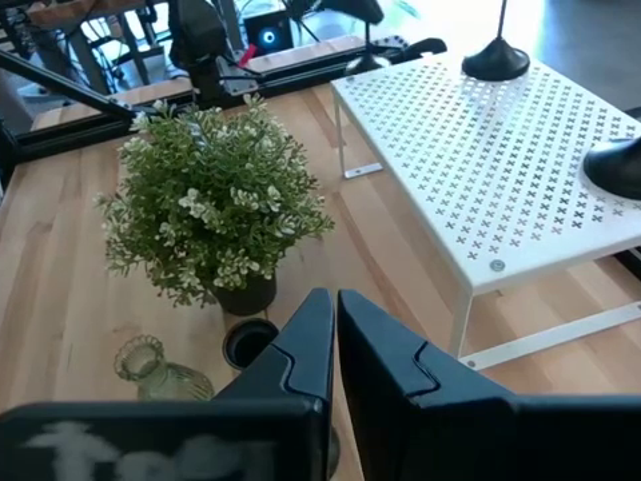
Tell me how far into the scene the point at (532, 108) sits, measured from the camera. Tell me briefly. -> Somewhere near 0.417 m.
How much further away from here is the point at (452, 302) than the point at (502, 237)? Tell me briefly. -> Close to 0.132 m.
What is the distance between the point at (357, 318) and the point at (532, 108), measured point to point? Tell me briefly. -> Estimated: 0.405 m.
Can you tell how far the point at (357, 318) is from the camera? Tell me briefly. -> Roughly 0.089 m from the viewpoint.
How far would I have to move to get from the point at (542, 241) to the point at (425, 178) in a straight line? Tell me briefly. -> Best guess: 0.104 m.
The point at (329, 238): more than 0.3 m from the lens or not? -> Yes
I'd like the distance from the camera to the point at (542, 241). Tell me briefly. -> Close to 0.306 m.
